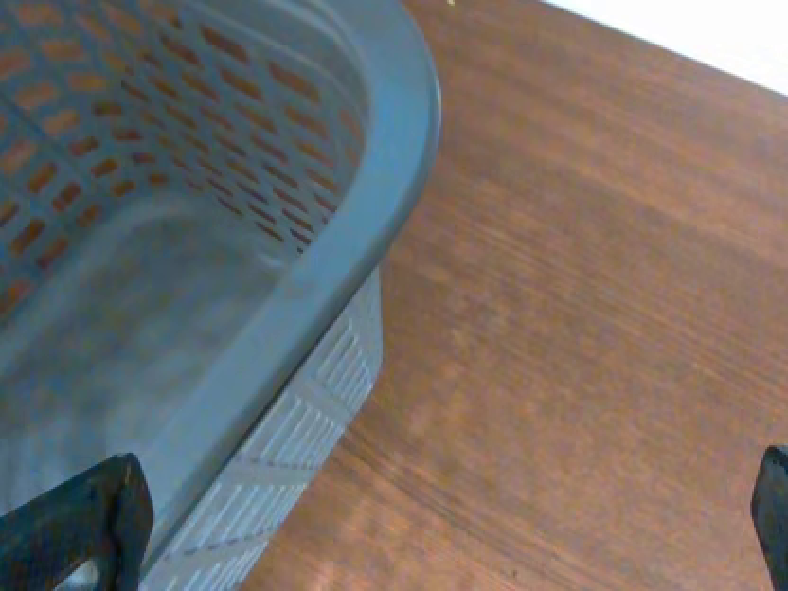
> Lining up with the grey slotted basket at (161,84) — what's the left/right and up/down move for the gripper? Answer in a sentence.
Move the gripper 155 millimetres left and 17 millimetres up.
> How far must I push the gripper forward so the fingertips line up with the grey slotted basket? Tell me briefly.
259 millimetres or so.
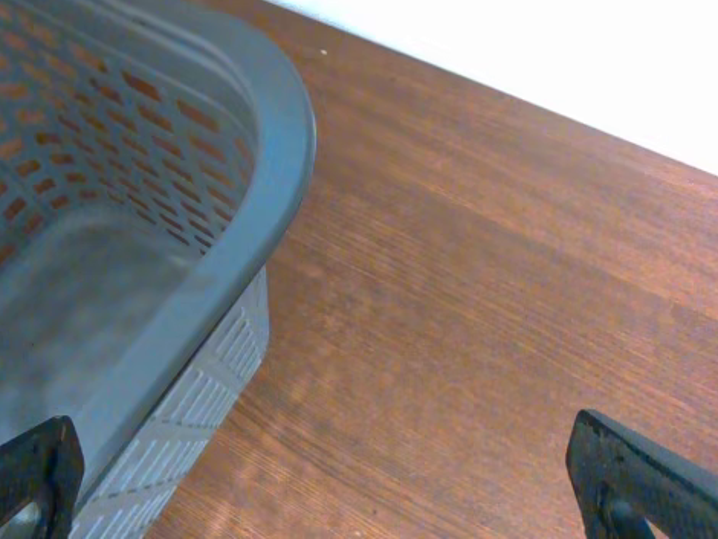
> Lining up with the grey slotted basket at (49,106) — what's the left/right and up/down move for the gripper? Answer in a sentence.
Move the gripper 198 millimetres left and 20 millimetres up.
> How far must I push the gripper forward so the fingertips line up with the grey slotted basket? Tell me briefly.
290 millimetres or so.
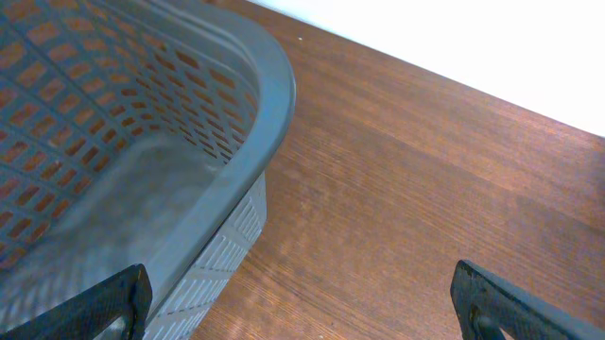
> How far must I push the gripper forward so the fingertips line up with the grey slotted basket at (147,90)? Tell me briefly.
295 millimetres or so.
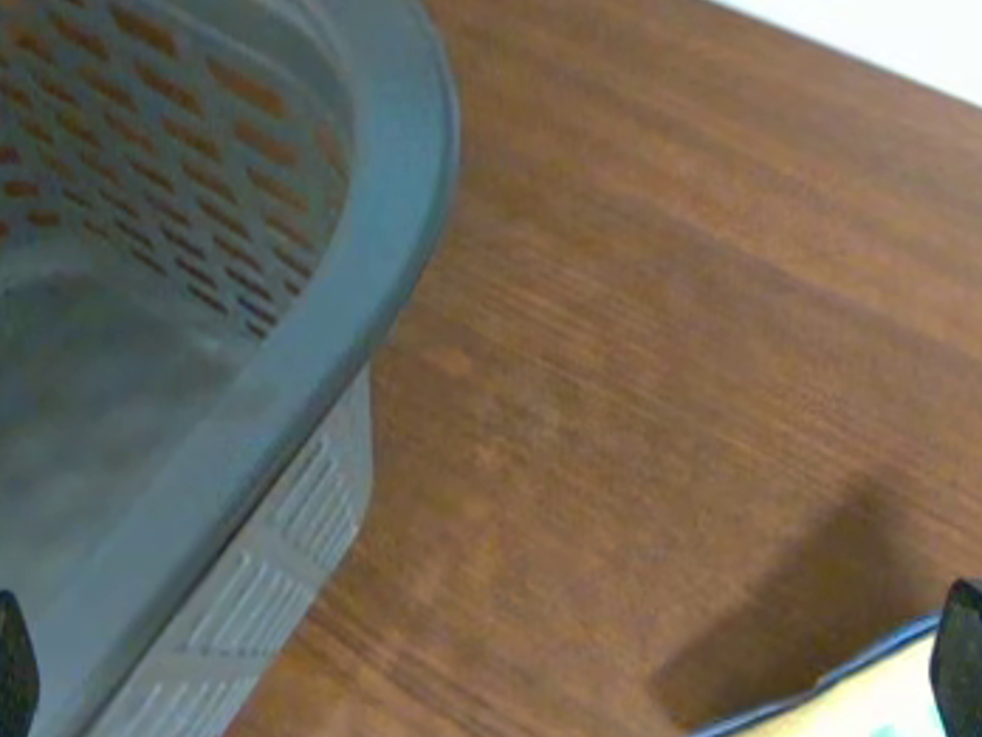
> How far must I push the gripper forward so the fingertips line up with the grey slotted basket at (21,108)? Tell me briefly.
294 millimetres or so.
